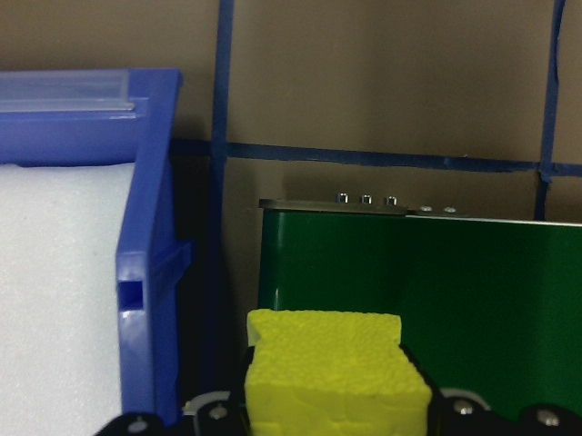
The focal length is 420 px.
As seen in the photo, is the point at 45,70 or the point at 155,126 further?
the point at 45,70

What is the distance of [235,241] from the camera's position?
0.970 feet

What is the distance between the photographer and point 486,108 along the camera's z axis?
30.7 centimetres

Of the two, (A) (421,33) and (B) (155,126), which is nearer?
(B) (155,126)

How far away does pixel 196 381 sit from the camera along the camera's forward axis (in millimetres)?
299

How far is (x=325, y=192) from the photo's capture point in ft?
0.98

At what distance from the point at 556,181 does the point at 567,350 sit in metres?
0.13

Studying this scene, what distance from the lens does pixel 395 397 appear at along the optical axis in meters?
0.11

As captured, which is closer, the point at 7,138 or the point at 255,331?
the point at 255,331

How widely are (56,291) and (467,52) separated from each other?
0.32 m

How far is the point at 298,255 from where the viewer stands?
0.23 meters

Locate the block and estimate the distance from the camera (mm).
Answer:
[332,367], 126 mm

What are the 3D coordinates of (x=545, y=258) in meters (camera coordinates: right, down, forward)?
(0.147, 0.023, 0.246)

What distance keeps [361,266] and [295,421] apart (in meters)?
0.13

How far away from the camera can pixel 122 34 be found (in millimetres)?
279

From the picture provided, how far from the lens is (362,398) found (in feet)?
0.38

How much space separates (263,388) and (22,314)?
20.3 cm

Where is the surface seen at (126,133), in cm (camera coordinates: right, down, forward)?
(-9.2, -4.7, 23.0)
